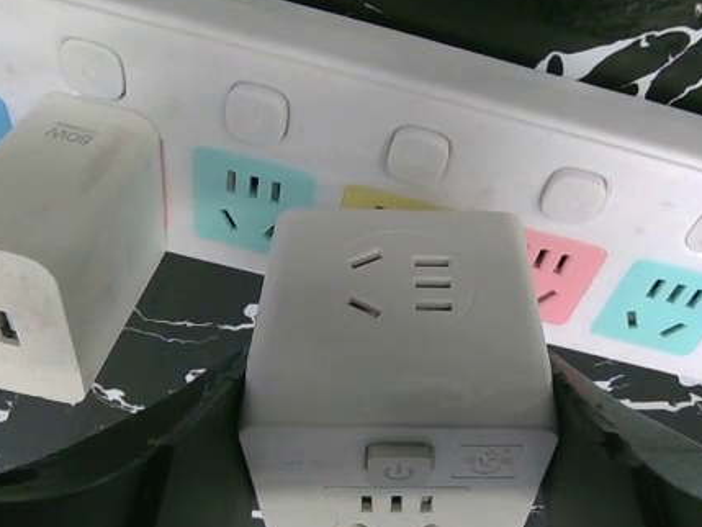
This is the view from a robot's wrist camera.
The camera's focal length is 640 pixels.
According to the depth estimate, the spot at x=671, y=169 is 15.2 centimeters from the camera.
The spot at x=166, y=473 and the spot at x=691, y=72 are 16.1 centimeters apart.
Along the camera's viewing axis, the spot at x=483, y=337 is 12.2 centimeters out.
